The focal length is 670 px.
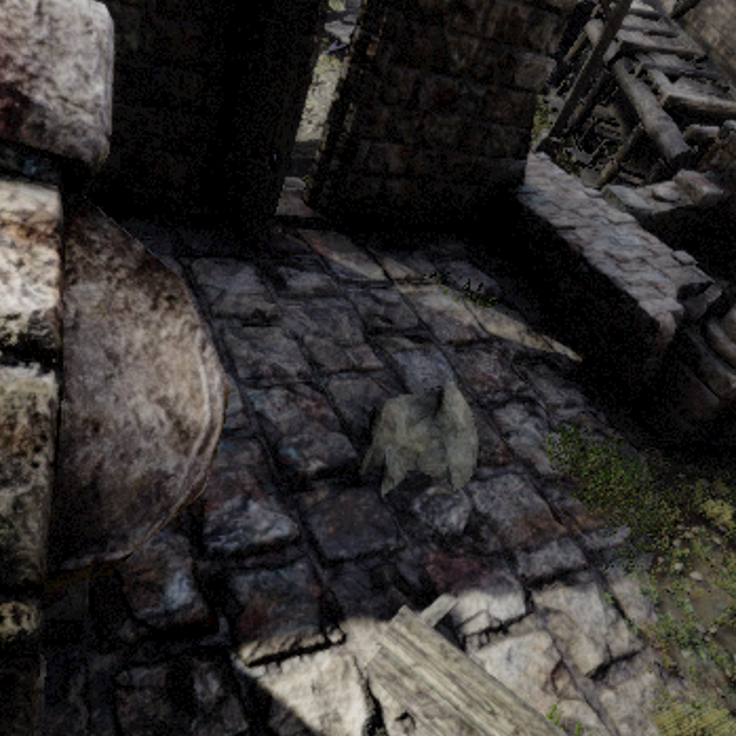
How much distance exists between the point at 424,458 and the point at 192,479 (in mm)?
5843

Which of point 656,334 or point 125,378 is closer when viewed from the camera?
point 125,378

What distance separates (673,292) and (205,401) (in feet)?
27.8

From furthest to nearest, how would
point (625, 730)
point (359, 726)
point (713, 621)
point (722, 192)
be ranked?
point (722, 192) → point (713, 621) → point (625, 730) → point (359, 726)

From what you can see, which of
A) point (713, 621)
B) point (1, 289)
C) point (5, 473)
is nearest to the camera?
point (5, 473)

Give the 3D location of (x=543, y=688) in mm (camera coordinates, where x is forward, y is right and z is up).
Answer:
(5365, 1452, -2687)

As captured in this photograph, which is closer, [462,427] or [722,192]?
[462,427]

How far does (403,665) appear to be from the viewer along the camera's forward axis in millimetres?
4852

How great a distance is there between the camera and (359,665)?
495 cm

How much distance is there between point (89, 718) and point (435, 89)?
8262 millimetres

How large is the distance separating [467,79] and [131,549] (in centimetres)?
940

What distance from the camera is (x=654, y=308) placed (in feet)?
26.8

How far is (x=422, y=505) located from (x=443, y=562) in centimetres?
64

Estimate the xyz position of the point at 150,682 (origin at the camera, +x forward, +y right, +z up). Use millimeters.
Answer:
(4314, -1489, -2152)

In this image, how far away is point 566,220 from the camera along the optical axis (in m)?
10.1

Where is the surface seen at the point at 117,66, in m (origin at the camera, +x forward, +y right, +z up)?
(7.41, -2.63, 3.07)

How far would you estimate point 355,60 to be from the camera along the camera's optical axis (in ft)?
29.0

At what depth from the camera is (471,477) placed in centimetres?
697

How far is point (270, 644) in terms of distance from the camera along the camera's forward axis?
483 centimetres

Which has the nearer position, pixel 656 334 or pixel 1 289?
pixel 1 289

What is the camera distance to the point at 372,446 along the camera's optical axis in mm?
6659

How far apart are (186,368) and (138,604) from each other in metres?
4.16

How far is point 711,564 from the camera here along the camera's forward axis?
23.0 ft
